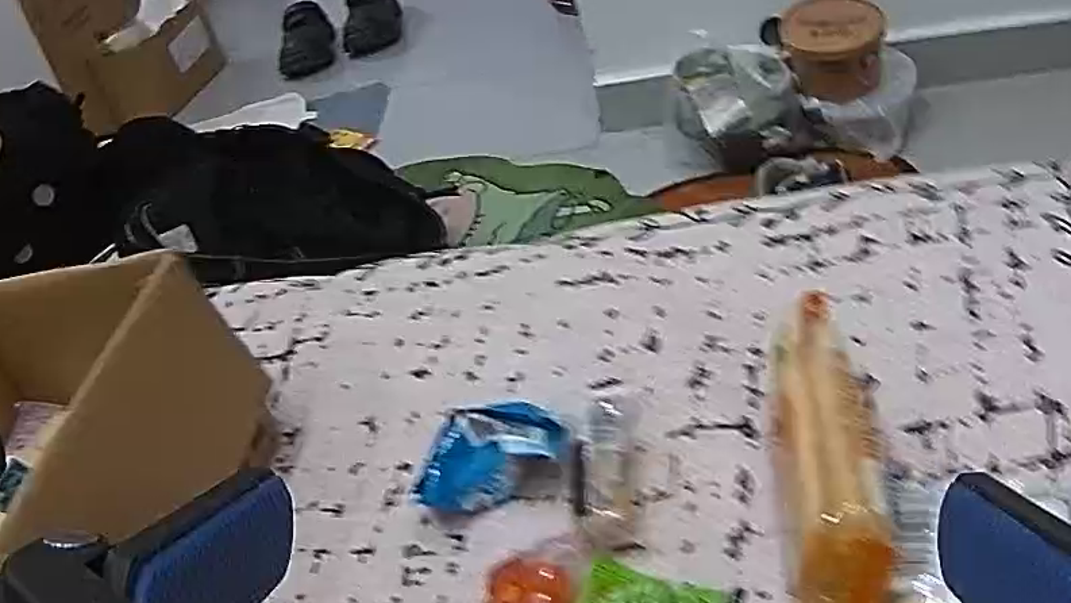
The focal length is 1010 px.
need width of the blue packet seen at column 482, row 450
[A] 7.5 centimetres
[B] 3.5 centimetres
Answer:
B
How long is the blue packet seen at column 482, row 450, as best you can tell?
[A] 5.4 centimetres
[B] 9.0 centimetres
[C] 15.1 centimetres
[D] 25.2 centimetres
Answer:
A
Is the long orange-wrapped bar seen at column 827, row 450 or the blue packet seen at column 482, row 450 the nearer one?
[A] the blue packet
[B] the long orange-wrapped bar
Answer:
B
